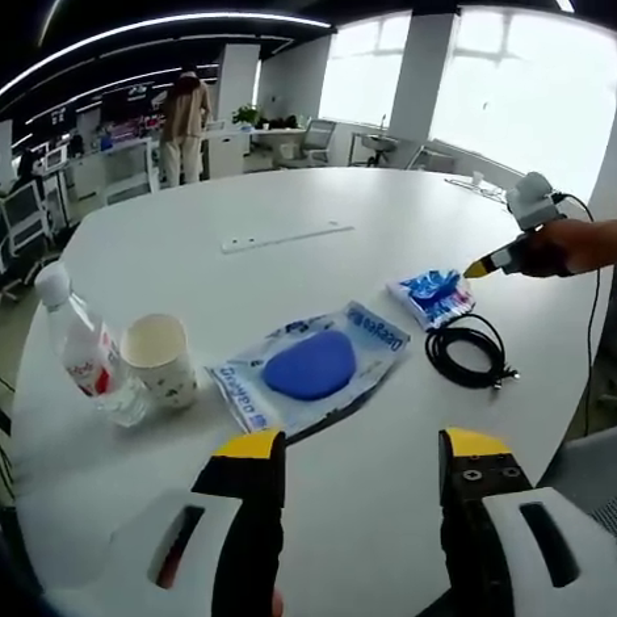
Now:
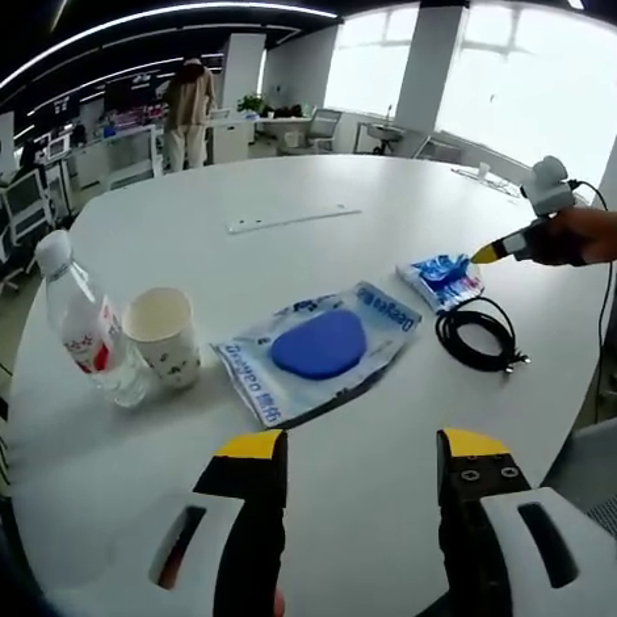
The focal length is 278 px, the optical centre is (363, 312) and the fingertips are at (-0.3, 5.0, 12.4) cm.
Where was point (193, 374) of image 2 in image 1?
[190, 396]
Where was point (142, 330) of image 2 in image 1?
[140, 356]
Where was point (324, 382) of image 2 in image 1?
[315, 403]
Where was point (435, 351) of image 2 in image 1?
[424, 369]
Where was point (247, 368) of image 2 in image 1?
[241, 390]
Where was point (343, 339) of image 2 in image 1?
[333, 360]
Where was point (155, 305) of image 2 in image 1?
[152, 331]
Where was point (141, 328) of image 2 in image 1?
[139, 355]
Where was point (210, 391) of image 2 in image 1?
[207, 412]
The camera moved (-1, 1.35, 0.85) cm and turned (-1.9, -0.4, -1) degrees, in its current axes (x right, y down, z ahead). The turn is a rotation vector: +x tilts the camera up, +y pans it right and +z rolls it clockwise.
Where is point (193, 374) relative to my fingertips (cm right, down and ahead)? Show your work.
Match in image 1: (190, 396)
Lens distortion: too large to triangulate
Estimated depth ≈ 22.4 cm
Right of the camera ≈ -16.1 cm
Down from the camera ≈ 5.9 cm
From the fingertips = (right, down, depth) - fingertips = (-16.1, 5.9, 22.4) - (-0.3, 5.0, 12.4) = (-15.8, 0.9, 10.0) cm
If I closed now, would that point be between the fingertips? no
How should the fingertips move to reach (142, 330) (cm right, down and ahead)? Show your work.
Match in image 1: (140, 356)
Lens distortion: too large to triangulate
Estimated depth ≈ 19.6 cm
Right of the camera ≈ -20.3 cm
Down from the camera ≈ 1.7 cm
From the fingertips = (right, down, depth) - fingertips = (-20.3, 1.7, 19.6) - (-0.3, 5.0, 12.4) = (-20.0, -3.3, 7.2) cm
If I closed now, would that point be between the fingertips? no
